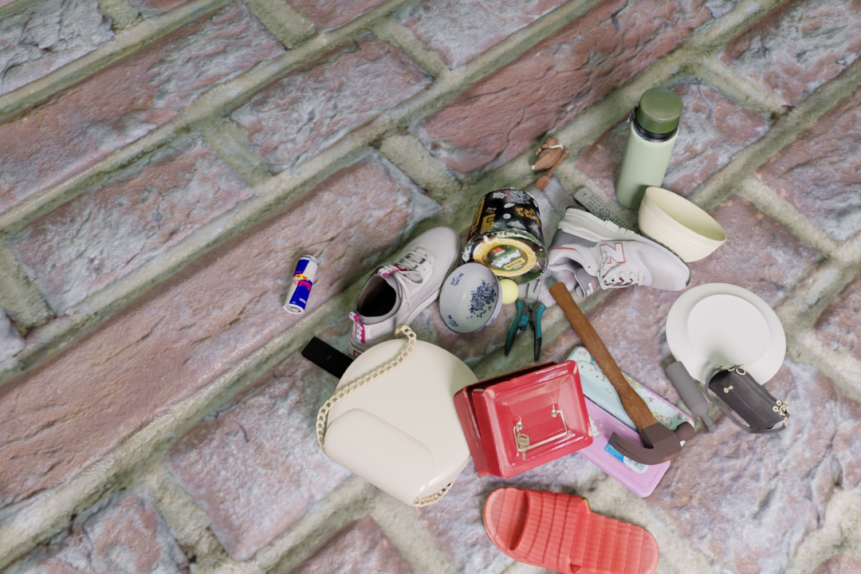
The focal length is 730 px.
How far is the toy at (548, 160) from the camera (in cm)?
129.7
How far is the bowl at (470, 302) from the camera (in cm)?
114.3
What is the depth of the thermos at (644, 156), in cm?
118.9
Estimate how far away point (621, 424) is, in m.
1.06
